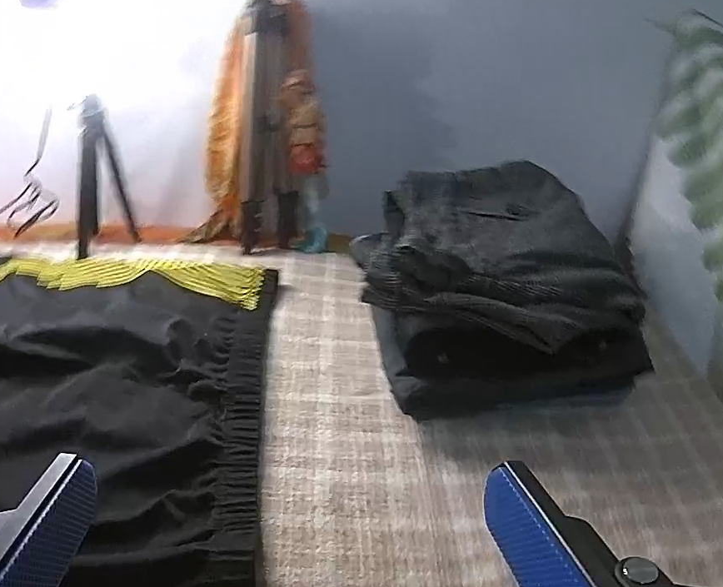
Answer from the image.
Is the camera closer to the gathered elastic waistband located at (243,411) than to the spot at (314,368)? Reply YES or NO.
YES
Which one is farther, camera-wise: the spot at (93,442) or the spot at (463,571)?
spot at (93,442)
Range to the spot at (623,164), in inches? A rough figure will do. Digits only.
25
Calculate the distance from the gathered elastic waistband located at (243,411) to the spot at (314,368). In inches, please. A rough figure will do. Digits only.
3
